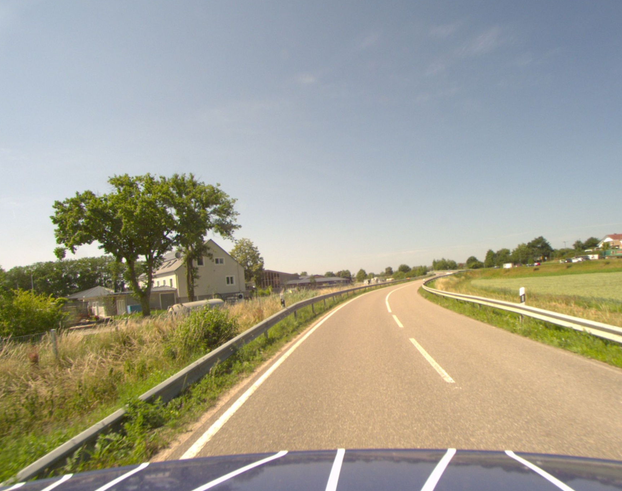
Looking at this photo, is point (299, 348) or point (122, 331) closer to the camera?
point (299, 348)

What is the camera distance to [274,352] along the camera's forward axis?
7.86 m

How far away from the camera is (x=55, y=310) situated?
21.9 metres

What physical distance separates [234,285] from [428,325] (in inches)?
1825

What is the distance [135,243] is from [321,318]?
87.7ft

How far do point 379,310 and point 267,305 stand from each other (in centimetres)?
748

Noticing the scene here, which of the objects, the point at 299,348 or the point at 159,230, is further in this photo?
the point at 159,230

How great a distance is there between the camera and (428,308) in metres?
17.9

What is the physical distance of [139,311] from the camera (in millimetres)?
43162

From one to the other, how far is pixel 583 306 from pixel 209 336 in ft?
64.4

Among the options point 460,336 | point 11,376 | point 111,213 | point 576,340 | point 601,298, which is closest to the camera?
point 576,340

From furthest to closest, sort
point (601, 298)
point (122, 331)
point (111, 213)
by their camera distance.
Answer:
point (111, 213) → point (601, 298) → point (122, 331)

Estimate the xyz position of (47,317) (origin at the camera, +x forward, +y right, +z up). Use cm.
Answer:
(2102, -1576, -445)

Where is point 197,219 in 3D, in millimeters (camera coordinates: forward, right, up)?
(35702, -11508, 2441)

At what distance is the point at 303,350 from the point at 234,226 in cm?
3844

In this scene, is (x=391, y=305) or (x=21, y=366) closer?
(x=21, y=366)

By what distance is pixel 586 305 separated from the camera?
54.5 feet

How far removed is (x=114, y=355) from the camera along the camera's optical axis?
983 cm

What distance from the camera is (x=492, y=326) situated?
10347 millimetres

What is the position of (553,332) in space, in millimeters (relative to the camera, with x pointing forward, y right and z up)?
(7659, 6289, -2230)

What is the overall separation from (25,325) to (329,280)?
207 ft

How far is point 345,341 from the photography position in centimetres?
877

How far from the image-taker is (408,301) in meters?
24.0
